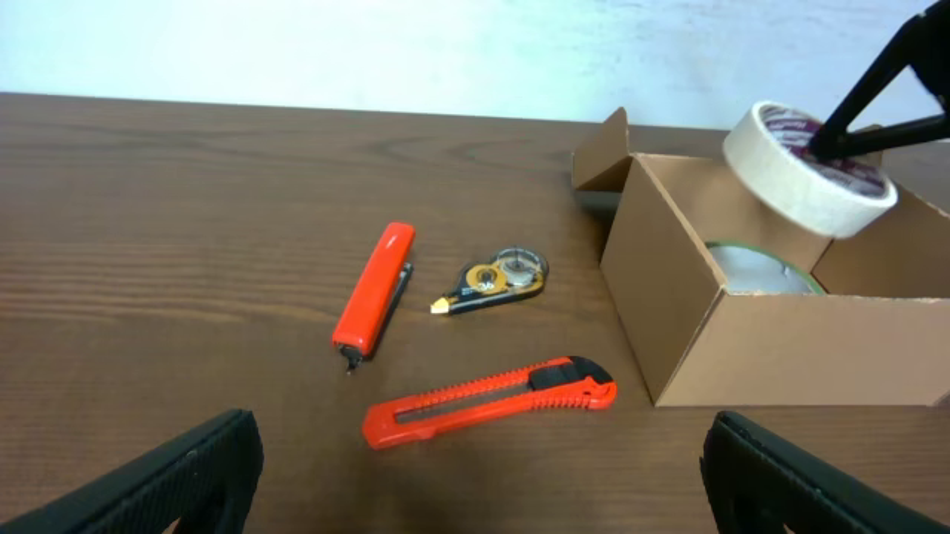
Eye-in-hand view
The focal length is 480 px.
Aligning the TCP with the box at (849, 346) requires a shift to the right.
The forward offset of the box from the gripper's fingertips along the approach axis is 14.0cm.
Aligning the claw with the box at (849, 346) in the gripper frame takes 19.8cm right and 7.7cm down.
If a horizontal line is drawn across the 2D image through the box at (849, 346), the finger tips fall below it.
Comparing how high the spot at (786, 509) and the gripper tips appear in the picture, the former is lower.
